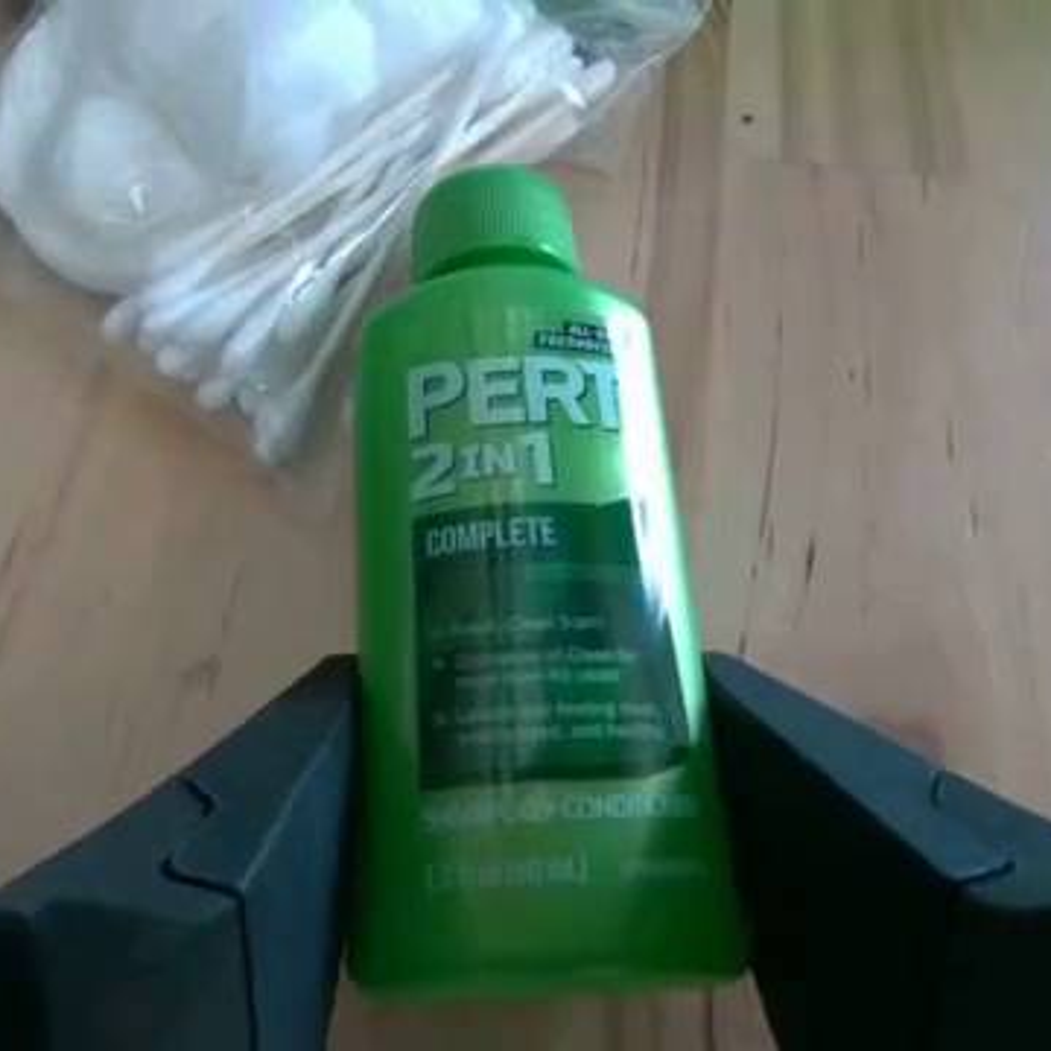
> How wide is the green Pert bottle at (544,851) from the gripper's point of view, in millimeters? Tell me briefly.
The width of the green Pert bottle at (544,851) is 34 millimeters.
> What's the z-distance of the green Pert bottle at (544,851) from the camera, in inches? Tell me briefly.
From the lens, the green Pert bottle at (544,851) is about 3.2 inches away.
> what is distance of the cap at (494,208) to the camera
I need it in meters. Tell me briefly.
The distance from the camera to the cap at (494,208) is 0.119 meters.
